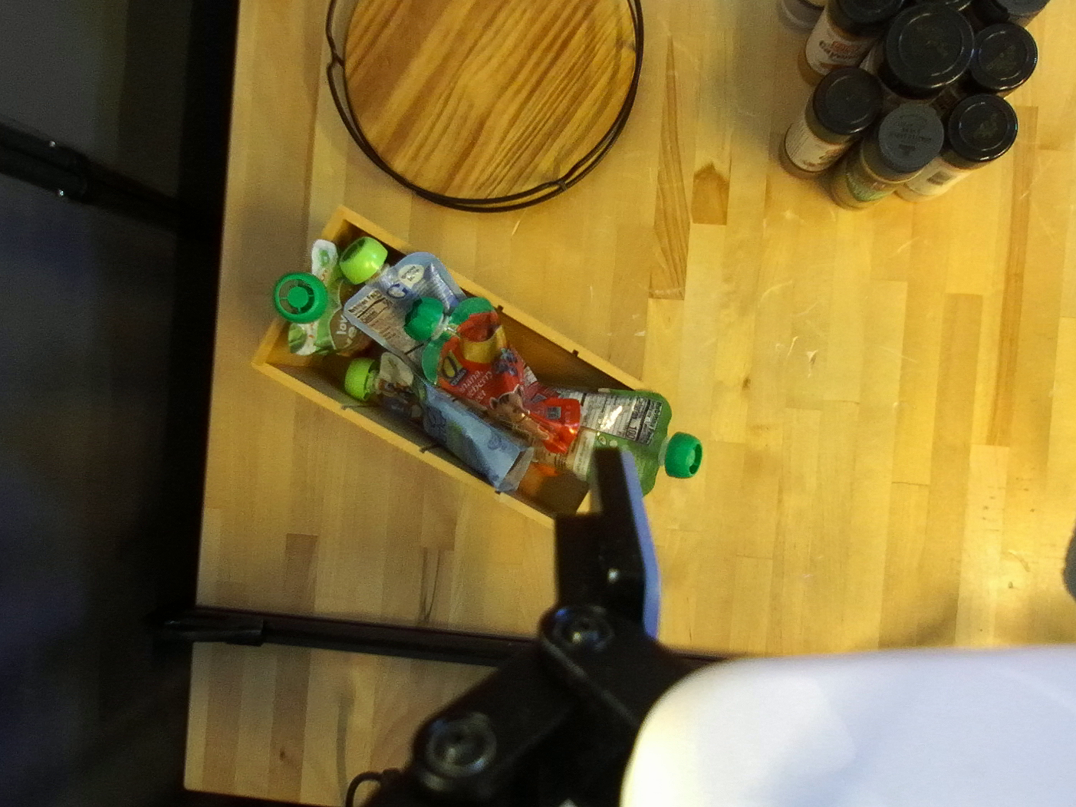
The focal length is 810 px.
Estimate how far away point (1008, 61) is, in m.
0.512
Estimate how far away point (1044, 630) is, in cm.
61.7
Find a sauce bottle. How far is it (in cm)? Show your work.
Pixel: (846, 103)
Edge pixels: (807, 103), (852, 142)
Apparent size = sqrt((852 - 807)^2 + (142 - 103)^2) = 60 px
True size: about 3.9 cm
Depth = focal length * true size / apparent size = 810 * 3.9 / 60 = 52.6 cm
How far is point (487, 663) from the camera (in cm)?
64.3
